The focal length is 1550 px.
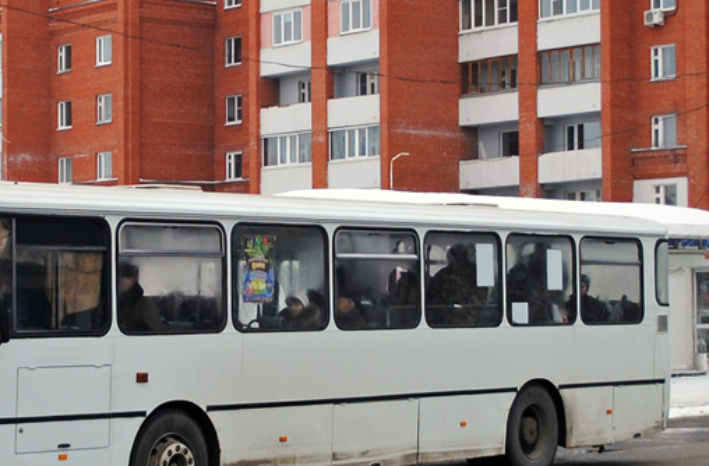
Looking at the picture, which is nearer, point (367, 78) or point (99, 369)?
point (99, 369)

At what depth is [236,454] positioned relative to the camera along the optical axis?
13.1 m

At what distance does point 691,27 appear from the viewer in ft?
198

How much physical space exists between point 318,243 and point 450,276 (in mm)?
1880

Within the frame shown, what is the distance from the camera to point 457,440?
1538 centimetres

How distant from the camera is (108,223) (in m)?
12.2

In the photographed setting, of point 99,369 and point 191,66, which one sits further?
point 191,66

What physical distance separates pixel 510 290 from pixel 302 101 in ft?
183

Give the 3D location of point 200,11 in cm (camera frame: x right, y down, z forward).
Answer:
(-751, -1080, 7534)

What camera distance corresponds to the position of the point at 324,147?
68.2 m

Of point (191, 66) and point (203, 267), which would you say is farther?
point (191, 66)

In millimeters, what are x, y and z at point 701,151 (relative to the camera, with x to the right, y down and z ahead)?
(12951, -3074, 59560)

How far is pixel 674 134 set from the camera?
201 ft

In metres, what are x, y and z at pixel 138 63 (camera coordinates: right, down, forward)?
(-10.36, -8.16, 74.07)

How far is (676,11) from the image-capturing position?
6137cm

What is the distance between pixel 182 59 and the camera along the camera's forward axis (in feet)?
248

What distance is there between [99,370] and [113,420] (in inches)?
16.2

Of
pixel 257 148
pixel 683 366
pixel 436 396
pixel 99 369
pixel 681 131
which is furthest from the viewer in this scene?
pixel 257 148

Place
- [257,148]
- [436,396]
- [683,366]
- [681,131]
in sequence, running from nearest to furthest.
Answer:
[436,396]
[683,366]
[681,131]
[257,148]

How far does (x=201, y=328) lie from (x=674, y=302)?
940 inches

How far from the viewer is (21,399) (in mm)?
11444

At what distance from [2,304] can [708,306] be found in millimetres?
26800

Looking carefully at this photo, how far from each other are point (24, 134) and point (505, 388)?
65636 millimetres
